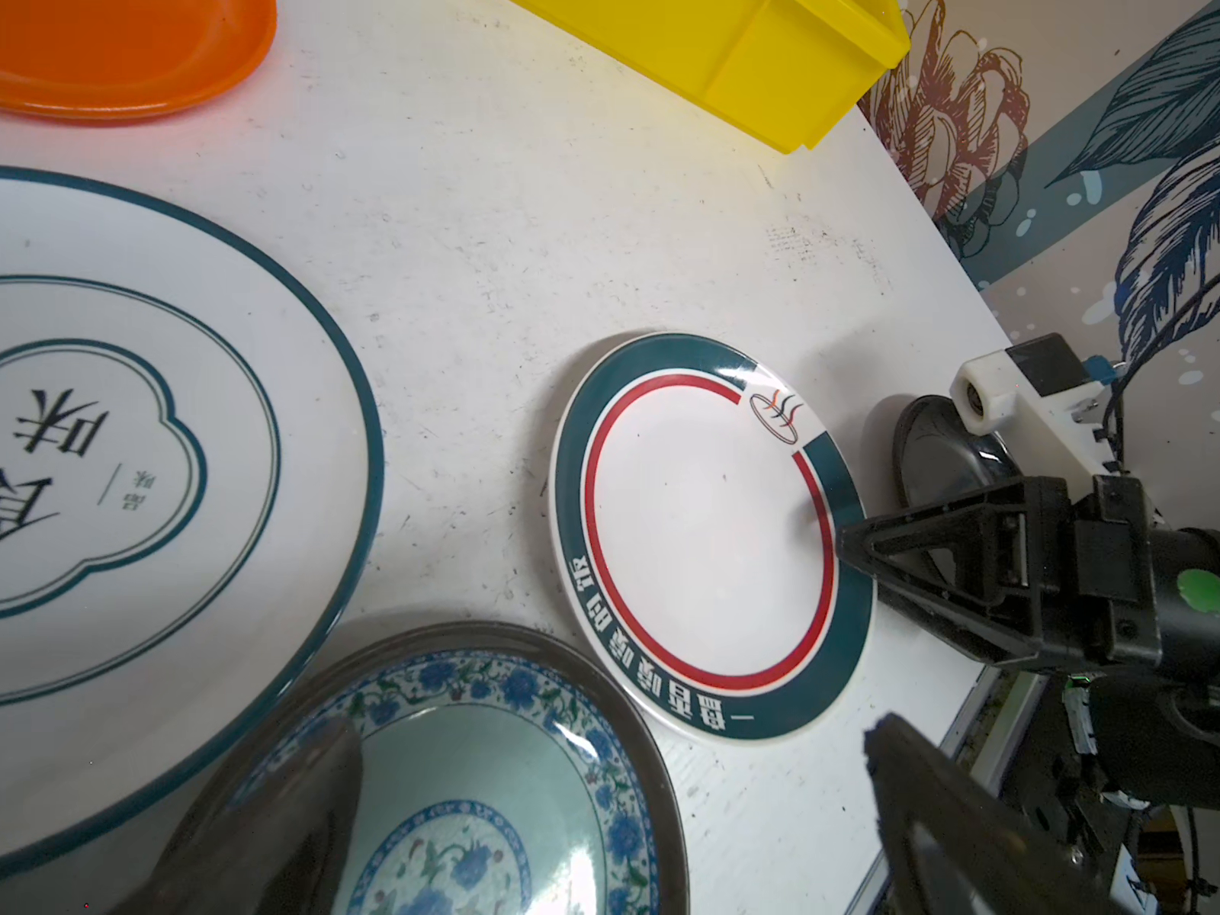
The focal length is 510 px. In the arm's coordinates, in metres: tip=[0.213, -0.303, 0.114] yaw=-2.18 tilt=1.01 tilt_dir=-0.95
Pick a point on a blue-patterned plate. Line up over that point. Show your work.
Blue-patterned plate: at (487, 791)
Going straight down, the gripper lands at: (479, 730)
Error right in the picture: about 0.005 m
Error up in the picture: about -0.017 m
Picture right, in the arm's axes = (cos(yaw), sin(yaw)) = (cos(-2.18), sin(-2.18)) = (-0.572, -0.820)
Picture up, in the arm's axes = (-sin(yaw), cos(yaw)) = (0.820, -0.572)
Move = error right * picture right + error up * picture up = 0.005 * (-0.572, -0.820) + (-0.017) * (0.820, -0.572) = (-0.017, 0.006) m
New position = tip + move = (0.213, -0.303) + (-0.017, 0.006) = (0.196, -0.297) m
Length of the move = sqrt((-0.017)^2 + 0.006^2) = 0.018 m
Lined up before the move (within 0.02 m)? 0.018 < 0.02, so yes
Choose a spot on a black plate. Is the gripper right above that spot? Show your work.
Black plate: at (946, 467)
Going straight down, the gripper lands at: (479, 730)
Error right in the picture: about 0.302 m
Error up in the picture: about 0.146 m
Picture right, in the arm's axes = (cos(yaw), sin(yaw)) = (cos(-2.18), sin(-2.18)) = (-0.572, -0.820)
Picture up, in the arm's axes = (-sin(yaw), cos(yaw)) = (0.820, -0.572)
Move = error right * picture right + error up * picture up = 0.302 * (-0.572, -0.820) + 0.146 * (0.820, -0.572) = (-0.053, -0.331) m
New position = tip + move = (0.213, -0.303) + (-0.053, -0.331) = (0.160, -0.634) m
Length of the move = sqrt((-0.053)^2 + (-0.331)^2) = 0.335 m
Lined up (within 0.02 m)? 0.335 >= 0.02, so no
